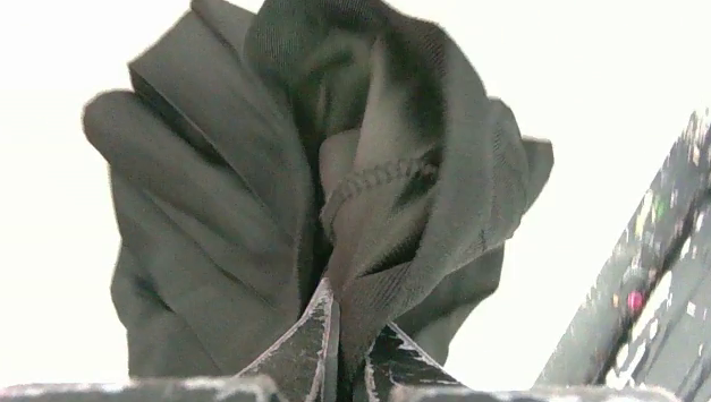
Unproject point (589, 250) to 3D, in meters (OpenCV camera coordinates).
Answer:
(0.161, 0.035, 0.336)

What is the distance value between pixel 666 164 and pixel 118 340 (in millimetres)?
437

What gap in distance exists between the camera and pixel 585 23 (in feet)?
1.203

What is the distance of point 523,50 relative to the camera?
373 mm

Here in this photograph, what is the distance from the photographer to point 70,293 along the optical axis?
0.415 meters

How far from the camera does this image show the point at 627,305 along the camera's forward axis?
0.325m

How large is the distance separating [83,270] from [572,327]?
393 millimetres

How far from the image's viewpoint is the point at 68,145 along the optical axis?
446mm

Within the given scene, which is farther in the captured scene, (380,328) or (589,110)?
(589,110)

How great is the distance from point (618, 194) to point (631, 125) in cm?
5.0

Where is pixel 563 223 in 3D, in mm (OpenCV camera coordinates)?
(146, 16, 343)

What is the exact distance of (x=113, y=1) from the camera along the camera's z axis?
0.465 m

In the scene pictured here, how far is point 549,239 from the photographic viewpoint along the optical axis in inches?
13.50

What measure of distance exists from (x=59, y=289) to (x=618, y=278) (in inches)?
17.55

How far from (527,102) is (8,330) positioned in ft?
1.553

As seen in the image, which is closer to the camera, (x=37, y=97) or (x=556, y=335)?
(x=556, y=335)

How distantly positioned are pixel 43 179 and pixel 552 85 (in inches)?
17.38

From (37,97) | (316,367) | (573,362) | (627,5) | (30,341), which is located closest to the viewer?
(316,367)

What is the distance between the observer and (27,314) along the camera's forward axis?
1.379 ft

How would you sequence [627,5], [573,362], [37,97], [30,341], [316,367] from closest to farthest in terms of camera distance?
[316,367], [573,362], [627,5], [30,341], [37,97]

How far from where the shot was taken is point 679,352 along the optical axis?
12.13 inches

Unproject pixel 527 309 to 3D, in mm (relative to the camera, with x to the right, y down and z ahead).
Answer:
(120, 76, 337)

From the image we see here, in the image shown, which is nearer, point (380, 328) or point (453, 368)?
point (380, 328)
